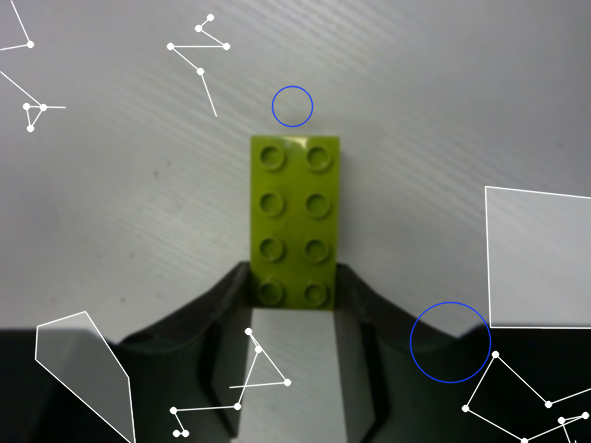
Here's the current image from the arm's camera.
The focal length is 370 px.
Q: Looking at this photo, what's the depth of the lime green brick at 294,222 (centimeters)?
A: 12.7 cm
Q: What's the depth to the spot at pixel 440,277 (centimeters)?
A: 15.9 cm
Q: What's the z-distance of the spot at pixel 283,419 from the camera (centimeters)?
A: 18.7 cm
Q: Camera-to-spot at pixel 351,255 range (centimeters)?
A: 16.2 cm
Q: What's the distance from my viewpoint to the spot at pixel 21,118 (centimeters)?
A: 16.5 cm
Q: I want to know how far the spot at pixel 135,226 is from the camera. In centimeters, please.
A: 17.1 cm
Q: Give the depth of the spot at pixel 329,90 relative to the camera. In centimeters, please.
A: 14.6 cm
